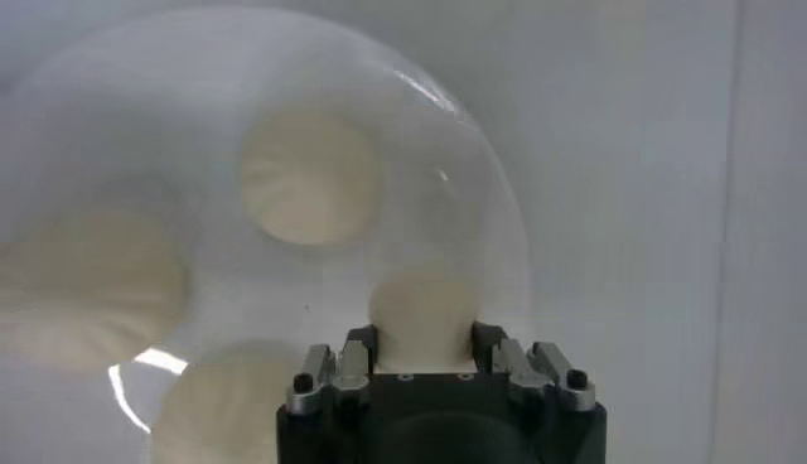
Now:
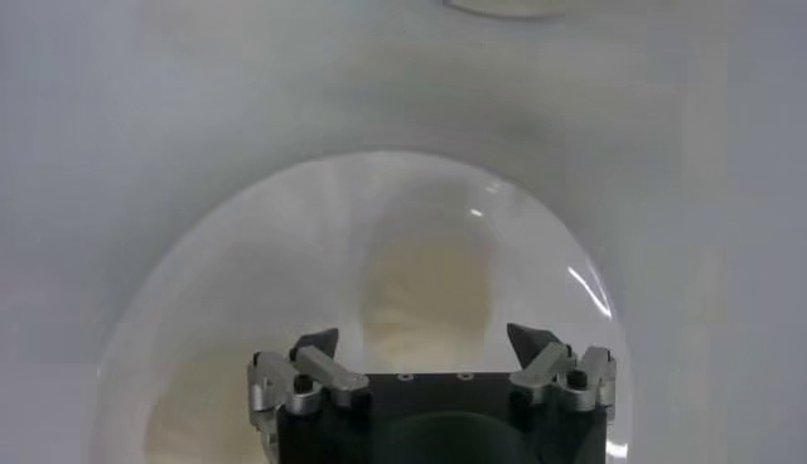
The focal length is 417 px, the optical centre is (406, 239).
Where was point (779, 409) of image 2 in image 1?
[681, 314]
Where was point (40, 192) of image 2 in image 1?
out of view
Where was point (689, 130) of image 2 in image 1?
[594, 31]
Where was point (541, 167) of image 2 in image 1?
[441, 52]
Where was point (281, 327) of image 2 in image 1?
[156, 187]
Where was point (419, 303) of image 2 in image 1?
[307, 175]
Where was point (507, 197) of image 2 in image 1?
[396, 66]
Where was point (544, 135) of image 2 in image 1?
[444, 20]
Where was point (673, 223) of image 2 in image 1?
[578, 122]
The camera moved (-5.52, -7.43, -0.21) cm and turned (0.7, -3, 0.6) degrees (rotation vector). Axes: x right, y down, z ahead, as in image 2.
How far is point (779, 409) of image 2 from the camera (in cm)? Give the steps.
Same point in image 1: (681, 314)
Lens distortion: small
Corrected for the turn = (681, 314) rotated by (-0.7, 3, -0.6) degrees = (715, 319)
Shift in y = 319 − 409 = -90 px
Pixels from centre = 319 − 239 = 80 px
Depth = (focal length × move down − pixels from centre × move ahead) / shift = (417 × (-7.43) − 80 × (-0.21)) / (-90) = (-3098.31 − (-16.8)) / (-90) = -3081.51 / (-90) = 34.2 cm
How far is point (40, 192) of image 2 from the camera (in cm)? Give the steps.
Same point in image 1: out of view, so can't triangulate
Depth ≈ 21.6 cm
